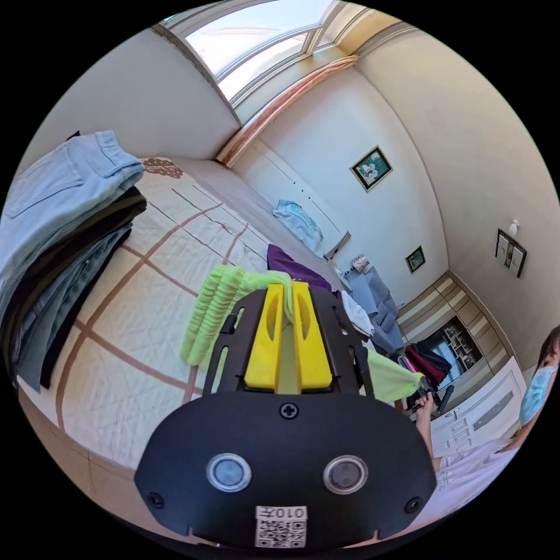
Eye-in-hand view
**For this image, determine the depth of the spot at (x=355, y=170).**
194.8 cm

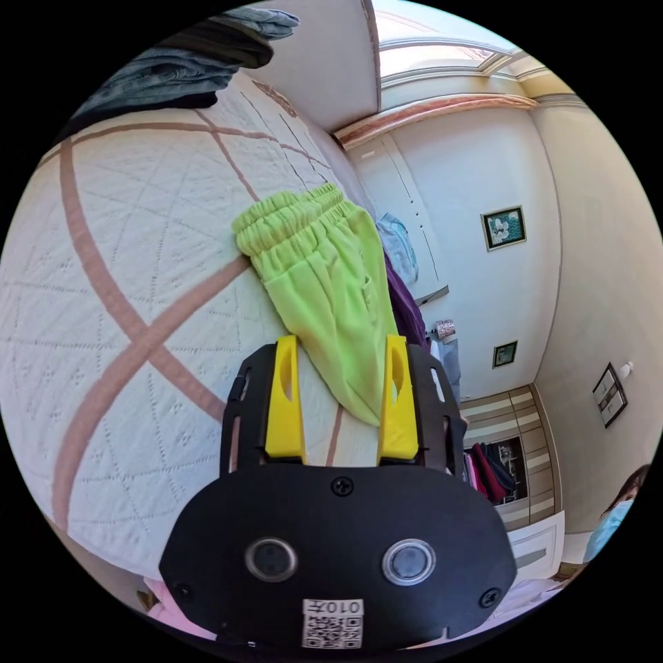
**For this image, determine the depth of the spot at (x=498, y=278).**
203.6 cm

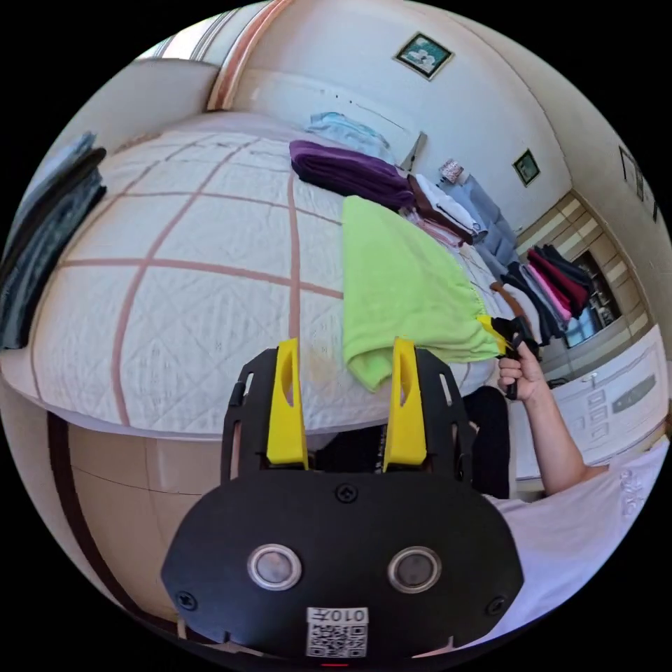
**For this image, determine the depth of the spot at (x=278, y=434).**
6.9 cm

